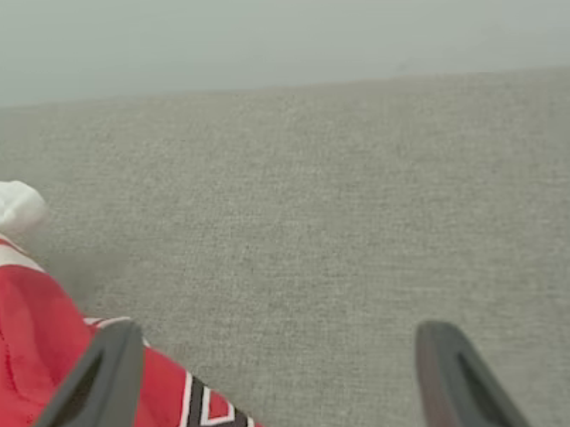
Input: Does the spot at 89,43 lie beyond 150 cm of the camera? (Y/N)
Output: N.
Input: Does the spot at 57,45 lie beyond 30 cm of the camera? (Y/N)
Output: Y.
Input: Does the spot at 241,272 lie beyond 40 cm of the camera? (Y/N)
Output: N.
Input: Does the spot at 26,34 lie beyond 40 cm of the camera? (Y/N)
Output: Y.
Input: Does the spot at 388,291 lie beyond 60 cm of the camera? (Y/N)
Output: N.
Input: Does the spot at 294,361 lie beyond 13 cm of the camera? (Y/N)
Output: Y.
